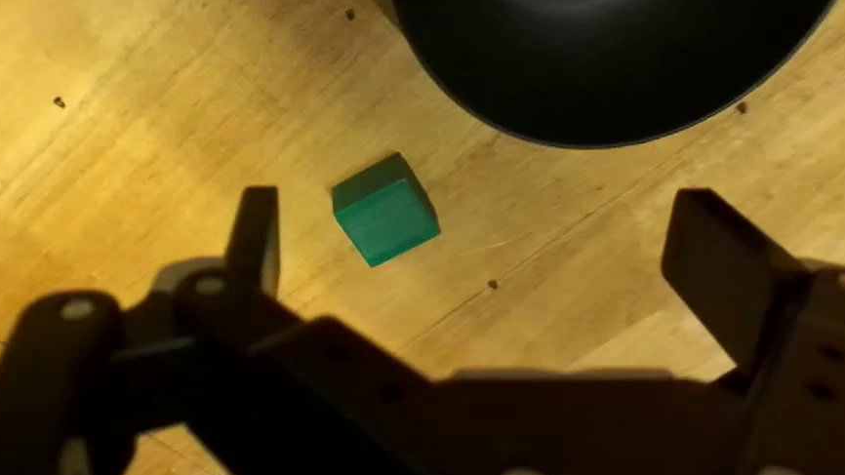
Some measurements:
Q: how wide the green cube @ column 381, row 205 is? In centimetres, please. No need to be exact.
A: My estimate is 5 centimetres.
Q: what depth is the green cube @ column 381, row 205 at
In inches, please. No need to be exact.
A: The camera is 14 inches from the green cube @ column 381, row 205.
